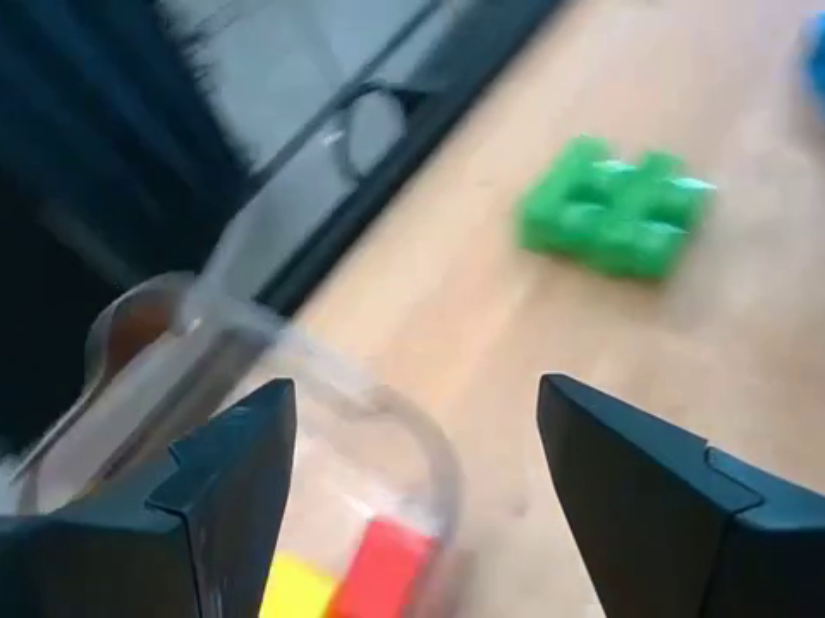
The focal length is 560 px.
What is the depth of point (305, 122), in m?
1.939
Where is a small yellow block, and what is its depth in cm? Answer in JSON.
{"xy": [299, 589], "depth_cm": 22.2}
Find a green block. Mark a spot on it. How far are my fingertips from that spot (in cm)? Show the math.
Where the fingertips would meet: pixel (415, 412), depth ≈ 11.0 cm
Green block: pixel (609, 212), depth ≈ 28.1 cm
Ahead = object depth − fingertip depth = 28.1 − 11.0 = 17.1 cm
Right of the fingertips ≈ 11.4 cm
Down from the fingertips ≈ -7.1 cm
Total distance = √(ahead² + right² + down²) = √(17.1² + 11.4² + (-7.1)²) = 21.7 cm
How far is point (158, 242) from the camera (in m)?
1.446
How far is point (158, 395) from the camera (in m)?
0.313
